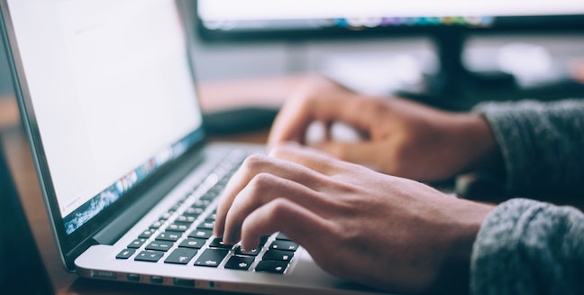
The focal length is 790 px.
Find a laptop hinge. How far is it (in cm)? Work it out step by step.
Location: (147, 199)
Edge pixels: (97, 243), (200, 152)
Apparent size = sqrt((200 - 97)^2 + (243 - 152)^2) = 137 px
Actual size ≈ 10.0 cm
Distance = focal length * actual size / apparent size = 790 * 10.0 / 137 = 57.7 cm
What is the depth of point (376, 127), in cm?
65.7
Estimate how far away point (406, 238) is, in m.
0.47
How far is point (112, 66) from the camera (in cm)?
57.5
